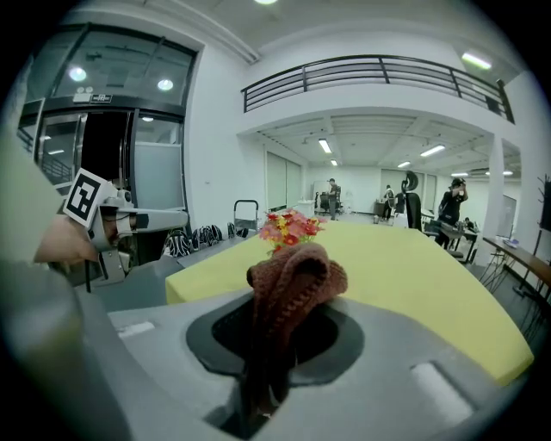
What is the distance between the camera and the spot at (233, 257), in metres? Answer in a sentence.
The camera is 0.47 meters from the spot at (233, 257).
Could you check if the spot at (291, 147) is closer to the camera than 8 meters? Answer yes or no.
Yes.
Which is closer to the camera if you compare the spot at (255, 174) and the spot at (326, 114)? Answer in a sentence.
The spot at (326, 114) is closer to the camera.
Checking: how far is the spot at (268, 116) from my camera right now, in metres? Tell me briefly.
Estimated at 2.16 meters.
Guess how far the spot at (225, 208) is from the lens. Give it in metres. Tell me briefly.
Depth: 2.74 meters.
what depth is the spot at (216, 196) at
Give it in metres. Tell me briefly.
About 2.50 meters.
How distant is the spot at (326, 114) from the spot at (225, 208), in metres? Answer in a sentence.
The distance is about 2.74 meters.
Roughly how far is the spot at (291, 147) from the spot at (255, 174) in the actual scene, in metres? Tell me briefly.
roughly 2.09 meters
